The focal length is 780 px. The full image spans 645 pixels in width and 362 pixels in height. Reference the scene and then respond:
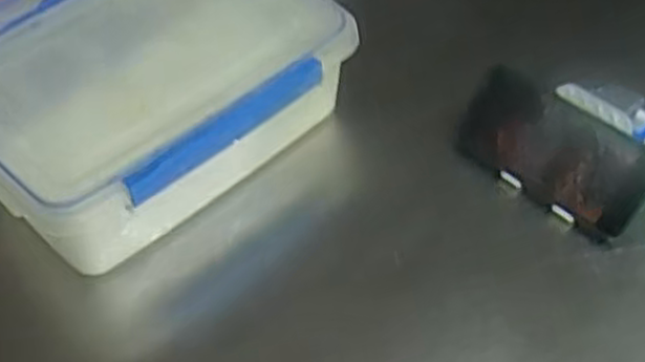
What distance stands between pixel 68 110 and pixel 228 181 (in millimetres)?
138

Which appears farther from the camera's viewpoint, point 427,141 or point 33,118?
point 427,141

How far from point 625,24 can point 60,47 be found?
1609mm

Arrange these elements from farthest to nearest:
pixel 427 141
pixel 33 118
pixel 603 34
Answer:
pixel 603 34
pixel 427 141
pixel 33 118

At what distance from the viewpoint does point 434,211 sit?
0.669 m

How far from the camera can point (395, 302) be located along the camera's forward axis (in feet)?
2.030

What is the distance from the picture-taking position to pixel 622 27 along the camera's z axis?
6.279ft

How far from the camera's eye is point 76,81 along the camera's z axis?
631 mm

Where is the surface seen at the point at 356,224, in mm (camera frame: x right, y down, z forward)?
(29, 38, 690)

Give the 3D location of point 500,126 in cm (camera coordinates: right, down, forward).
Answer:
(15.0, -4.6, 66.8)

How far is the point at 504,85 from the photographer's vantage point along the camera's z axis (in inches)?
26.45

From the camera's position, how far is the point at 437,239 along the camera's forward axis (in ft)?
2.135

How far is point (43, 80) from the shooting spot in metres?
0.627

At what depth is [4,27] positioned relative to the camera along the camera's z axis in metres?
0.647

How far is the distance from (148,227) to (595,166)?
1.153ft

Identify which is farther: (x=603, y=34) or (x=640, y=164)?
(x=603, y=34)

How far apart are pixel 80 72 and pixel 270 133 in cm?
16.5

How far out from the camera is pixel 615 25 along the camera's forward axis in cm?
192.0

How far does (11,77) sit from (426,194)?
14.07 inches

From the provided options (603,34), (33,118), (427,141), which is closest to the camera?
(33,118)

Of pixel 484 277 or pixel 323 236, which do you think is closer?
pixel 484 277

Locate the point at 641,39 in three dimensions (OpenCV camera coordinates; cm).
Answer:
(75.7, -33.6, 188.8)

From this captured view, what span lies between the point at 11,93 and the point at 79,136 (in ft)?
0.254
